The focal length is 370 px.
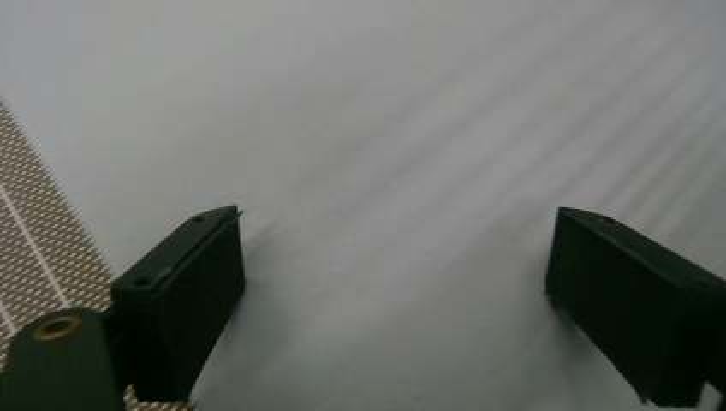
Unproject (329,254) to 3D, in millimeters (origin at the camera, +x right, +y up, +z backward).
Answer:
(-10, -14, -105)

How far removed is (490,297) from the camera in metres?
0.101

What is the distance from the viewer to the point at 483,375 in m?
0.093

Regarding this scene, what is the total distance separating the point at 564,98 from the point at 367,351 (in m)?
0.106

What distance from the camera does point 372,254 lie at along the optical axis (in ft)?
0.346

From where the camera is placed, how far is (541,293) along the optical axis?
3.98 inches

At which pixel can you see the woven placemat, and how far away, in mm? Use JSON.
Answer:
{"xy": [35, 230], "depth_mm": 106}

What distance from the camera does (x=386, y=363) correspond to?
0.094 m

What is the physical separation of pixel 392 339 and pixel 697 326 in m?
0.061

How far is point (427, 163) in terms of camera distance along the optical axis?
11.7 cm

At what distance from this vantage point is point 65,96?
126 mm

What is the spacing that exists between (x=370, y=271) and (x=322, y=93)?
6.4 centimetres

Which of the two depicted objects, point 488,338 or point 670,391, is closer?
point 670,391

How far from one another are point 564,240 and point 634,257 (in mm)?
19

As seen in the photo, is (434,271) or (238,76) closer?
(434,271)

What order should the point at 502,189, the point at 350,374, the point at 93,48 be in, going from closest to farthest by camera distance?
the point at 350,374 → the point at 502,189 → the point at 93,48

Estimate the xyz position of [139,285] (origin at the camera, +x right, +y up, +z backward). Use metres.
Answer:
(-0.037, -0.013, -0.061)

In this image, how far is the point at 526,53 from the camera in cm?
13.5
